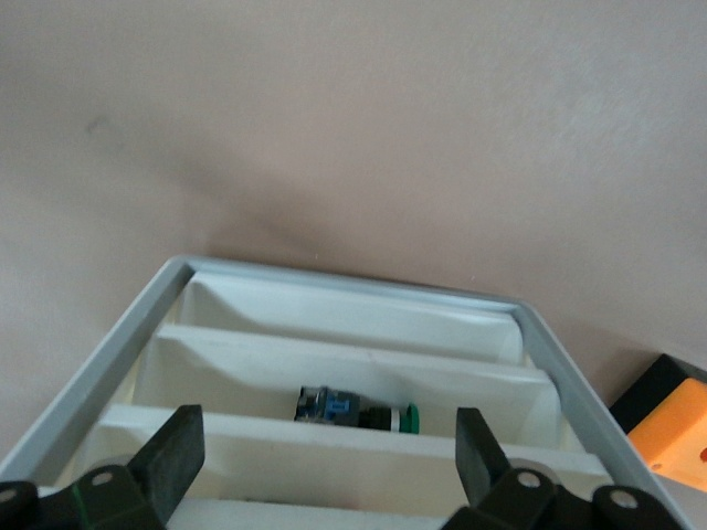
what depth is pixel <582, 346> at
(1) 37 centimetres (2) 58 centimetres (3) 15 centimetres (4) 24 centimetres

1

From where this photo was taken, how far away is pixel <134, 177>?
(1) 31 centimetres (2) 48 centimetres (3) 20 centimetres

1

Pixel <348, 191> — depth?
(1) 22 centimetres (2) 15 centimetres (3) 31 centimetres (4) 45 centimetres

3

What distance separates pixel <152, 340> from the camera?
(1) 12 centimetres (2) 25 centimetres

2

